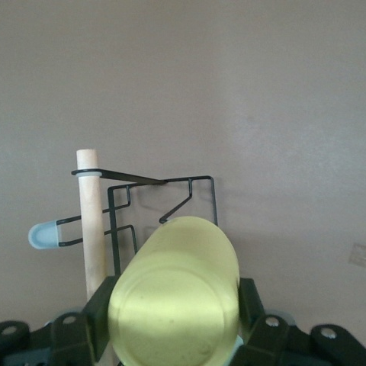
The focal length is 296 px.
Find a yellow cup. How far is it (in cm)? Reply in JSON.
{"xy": [173, 298], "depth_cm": 12.3}
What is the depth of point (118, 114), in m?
0.373
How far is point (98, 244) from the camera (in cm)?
18.5
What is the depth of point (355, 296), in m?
0.324
